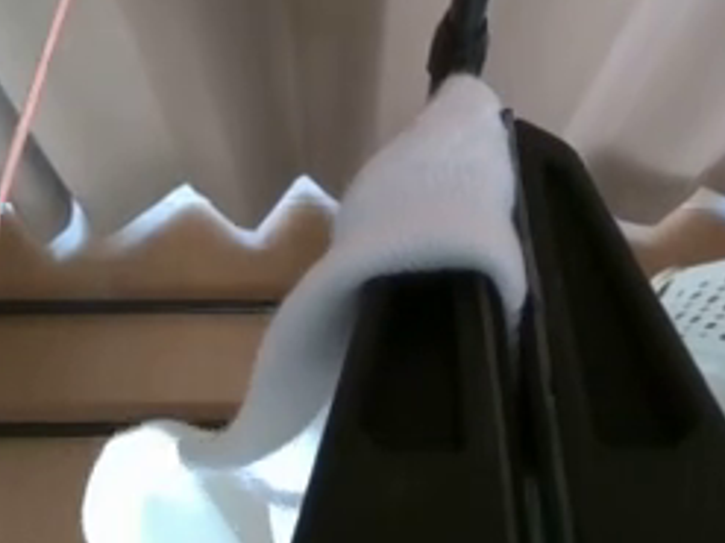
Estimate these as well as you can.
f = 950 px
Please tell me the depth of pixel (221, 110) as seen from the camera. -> 1.001 m
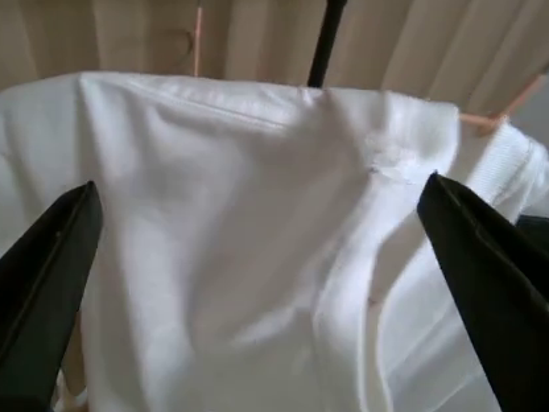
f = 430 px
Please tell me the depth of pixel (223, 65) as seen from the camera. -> 0.681 m
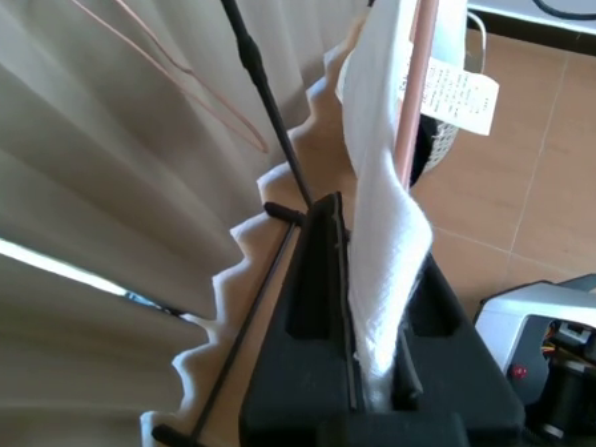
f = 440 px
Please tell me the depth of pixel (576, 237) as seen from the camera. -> 1.206 m
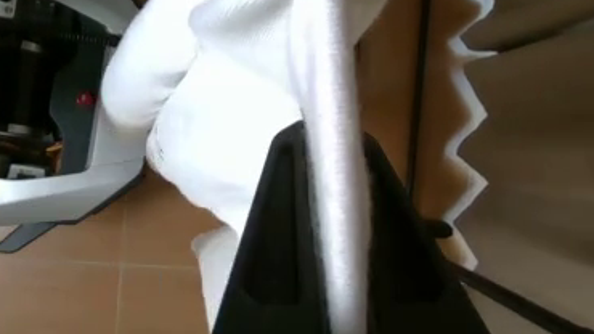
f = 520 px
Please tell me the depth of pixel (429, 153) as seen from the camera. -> 1.258 m
